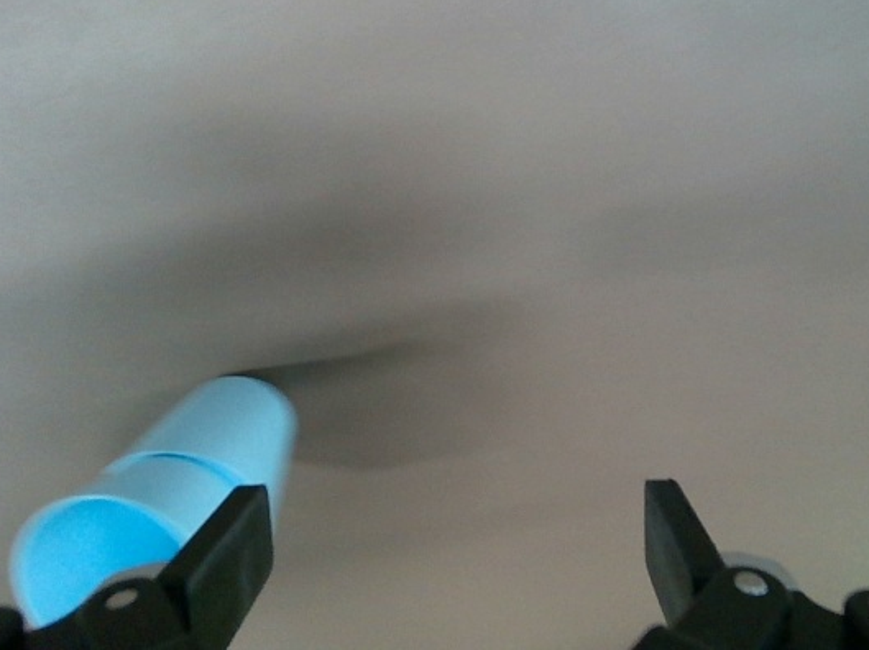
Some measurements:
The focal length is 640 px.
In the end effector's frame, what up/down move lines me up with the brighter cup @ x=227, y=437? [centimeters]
3.6cm down
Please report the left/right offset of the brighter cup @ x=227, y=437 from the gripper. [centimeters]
11.3cm to the left
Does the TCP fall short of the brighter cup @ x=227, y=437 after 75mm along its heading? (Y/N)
Y
